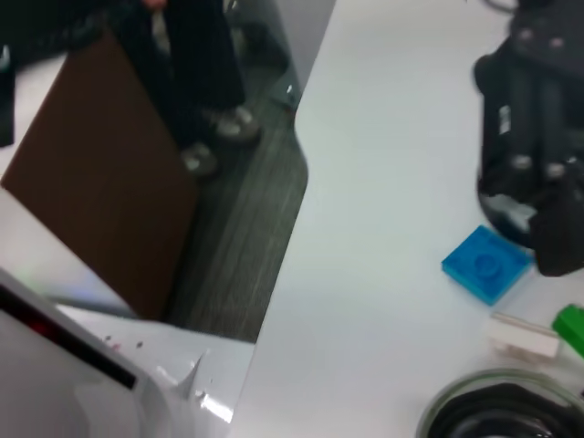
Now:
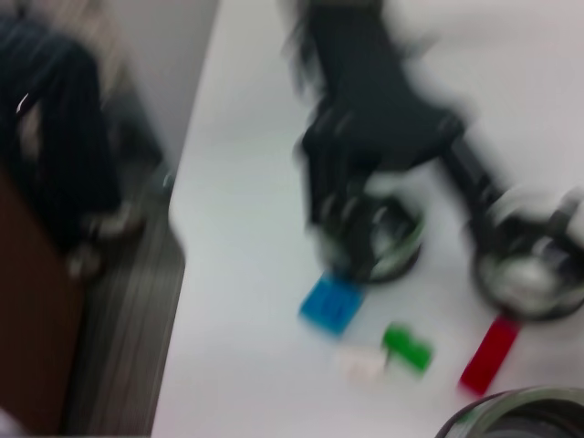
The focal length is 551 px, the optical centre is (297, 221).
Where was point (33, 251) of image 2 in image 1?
[154, 143]
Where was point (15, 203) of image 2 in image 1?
[141, 92]
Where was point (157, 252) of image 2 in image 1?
[272, 161]
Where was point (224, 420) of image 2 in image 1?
[335, 374]
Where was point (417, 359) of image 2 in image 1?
out of view
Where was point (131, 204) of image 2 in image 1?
[252, 110]
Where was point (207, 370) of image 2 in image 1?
[321, 312]
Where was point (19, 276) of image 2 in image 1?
[139, 165]
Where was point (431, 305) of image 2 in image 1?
out of view
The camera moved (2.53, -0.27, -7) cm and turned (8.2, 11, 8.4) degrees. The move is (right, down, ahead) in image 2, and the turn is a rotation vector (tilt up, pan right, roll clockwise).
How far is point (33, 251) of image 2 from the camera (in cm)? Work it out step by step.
Same point in image 1: (154, 143)
Lens distortion: small
With the camera's turn undone = (154, 143) rotated by (-8.2, -11, -8.4) degrees = (31, 251)
Disparity in x = 31 - 33 = -2 px, too small to triangulate
Estimated depth ≈ 106.7 cm
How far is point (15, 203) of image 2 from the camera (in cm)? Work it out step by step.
Same point in image 1: (141, 92)
Lens distortion: small
With the camera's turn undone = (141, 92) rotated by (-8.2, -11, -8.4) degrees = (11, 199)
Disparity in x = 11 - 15 = -4 px, too small to triangulate
Estimated depth ≈ 103.2 cm
